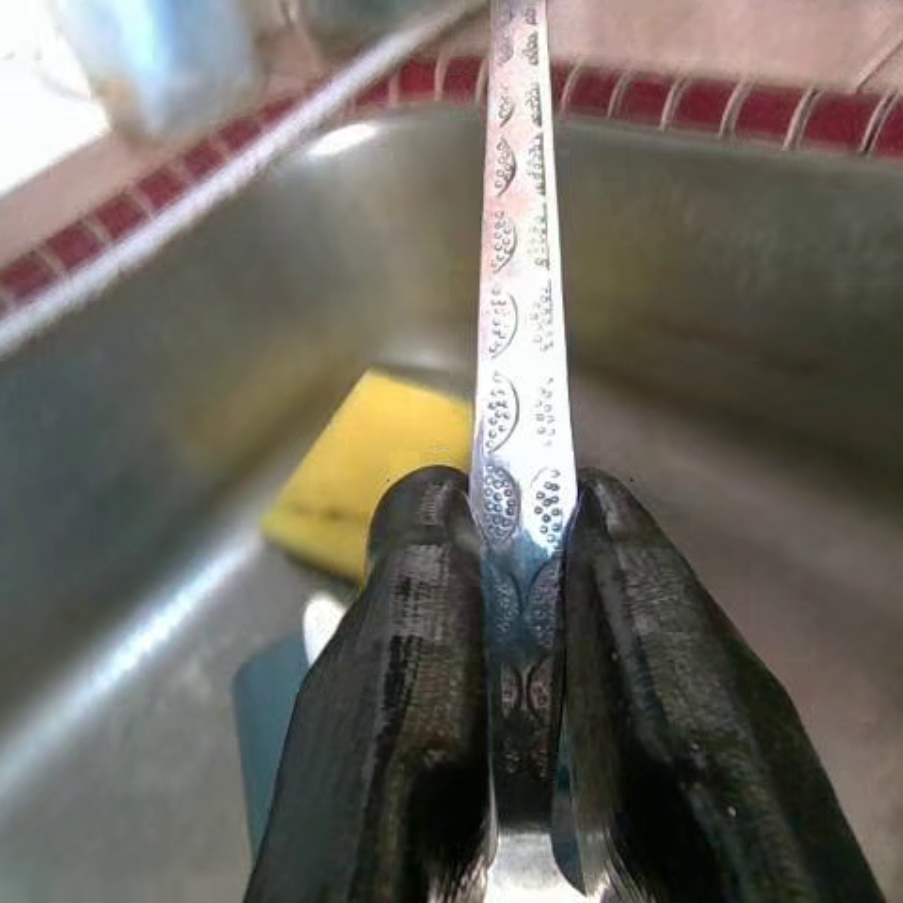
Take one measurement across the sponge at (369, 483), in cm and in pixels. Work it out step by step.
Real span ≈ 9.3 cm
Edges: (313, 564), (434, 392)
Span in pixels = √((434 - 313)² + (564 - 392)²) = 210 px
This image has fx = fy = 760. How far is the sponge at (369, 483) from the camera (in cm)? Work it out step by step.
Distance from the camera = focal length · real span / span in pixels = 760 · 9.3 / 210 = 33.7 cm
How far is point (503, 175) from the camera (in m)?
0.126
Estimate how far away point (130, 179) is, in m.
0.272
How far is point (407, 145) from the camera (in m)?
0.286
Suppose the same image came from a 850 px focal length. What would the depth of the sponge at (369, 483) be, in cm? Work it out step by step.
Distance from the camera = focal length · real span / span in pixels = 850 · 9.3 / 210 = 37.6 cm
